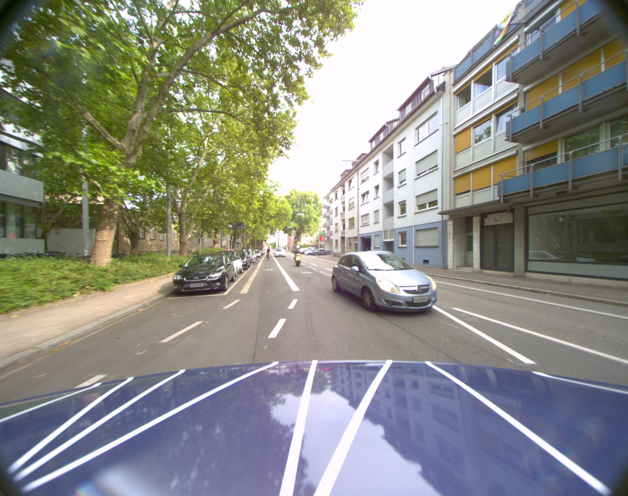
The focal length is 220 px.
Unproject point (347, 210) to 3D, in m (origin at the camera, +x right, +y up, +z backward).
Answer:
(4.91, 6.10, -33.91)

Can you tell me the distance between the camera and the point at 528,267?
10290 millimetres

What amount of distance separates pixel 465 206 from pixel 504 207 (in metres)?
2.56

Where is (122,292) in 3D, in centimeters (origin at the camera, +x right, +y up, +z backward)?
(-722, -158, -825)

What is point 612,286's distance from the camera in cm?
777

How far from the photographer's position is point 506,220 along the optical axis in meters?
11.3

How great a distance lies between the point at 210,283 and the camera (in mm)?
7510

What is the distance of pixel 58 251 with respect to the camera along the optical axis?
25966mm

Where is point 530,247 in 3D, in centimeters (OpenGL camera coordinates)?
(1018, 12, -1042)

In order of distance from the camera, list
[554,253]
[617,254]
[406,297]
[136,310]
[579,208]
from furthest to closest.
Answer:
[617,254] → [554,253] → [579,208] → [136,310] → [406,297]

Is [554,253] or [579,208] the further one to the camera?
[554,253]

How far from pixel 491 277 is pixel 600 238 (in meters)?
5.84

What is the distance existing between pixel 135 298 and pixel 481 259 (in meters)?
16.3

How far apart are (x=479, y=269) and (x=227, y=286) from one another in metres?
13.4

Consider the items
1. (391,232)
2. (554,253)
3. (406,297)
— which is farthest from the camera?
(391,232)

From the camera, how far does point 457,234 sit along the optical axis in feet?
47.1

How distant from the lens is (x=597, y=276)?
8.15 metres

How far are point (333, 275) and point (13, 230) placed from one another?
85.1 ft

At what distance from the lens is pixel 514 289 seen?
8.83m

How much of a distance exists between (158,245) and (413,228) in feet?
150

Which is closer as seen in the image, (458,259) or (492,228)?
(492,228)

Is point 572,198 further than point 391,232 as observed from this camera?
No

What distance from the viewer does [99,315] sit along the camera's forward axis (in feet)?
18.4
